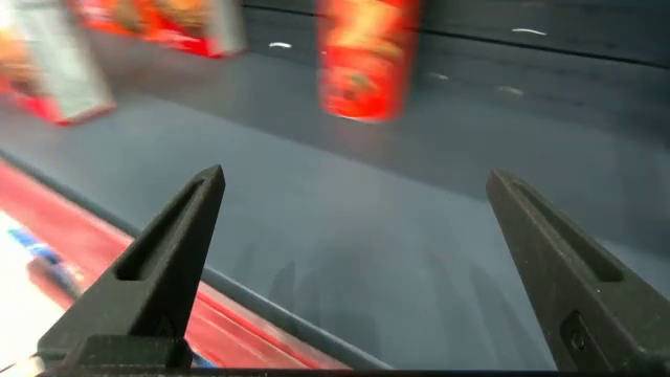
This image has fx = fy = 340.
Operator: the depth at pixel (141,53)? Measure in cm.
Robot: Around 45.4 cm
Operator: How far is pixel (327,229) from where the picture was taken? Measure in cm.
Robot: Around 22.7 cm
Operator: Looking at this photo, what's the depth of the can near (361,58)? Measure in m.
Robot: Around 0.285 m
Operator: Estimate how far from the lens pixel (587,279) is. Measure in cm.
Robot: Around 7.6 cm
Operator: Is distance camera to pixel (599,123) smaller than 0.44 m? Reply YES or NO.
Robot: YES
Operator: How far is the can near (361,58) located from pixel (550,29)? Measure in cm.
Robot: Around 18.7 cm
